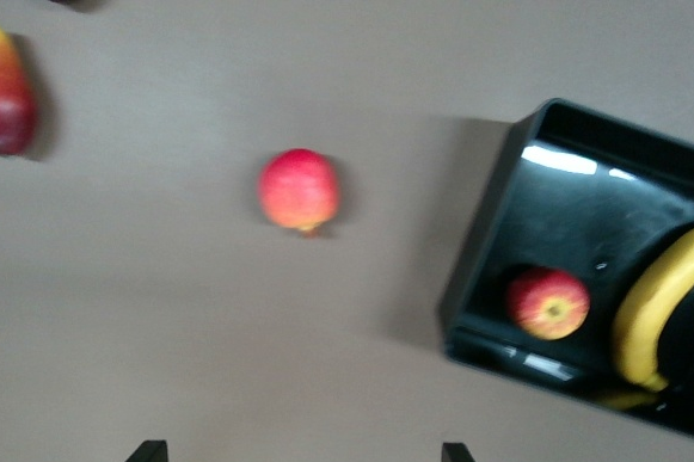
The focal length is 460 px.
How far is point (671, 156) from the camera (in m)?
0.411
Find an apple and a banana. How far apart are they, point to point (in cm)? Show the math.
Apple: at (551, 302), depth ~ 44.5 cm
Banana: at (658, 310), depth ~ 46.8 cm
Gap across the image ~ 12.2 cm
Depth gap = 46.8 - 44.5 = 2.3 cm
Straight-line distance = sqrt(gap across the image**2 + depth gap**2) = sqrt(12.2**2 + 2.3**2) = 12.4 cm
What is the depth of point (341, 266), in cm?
51.6
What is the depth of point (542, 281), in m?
0.447
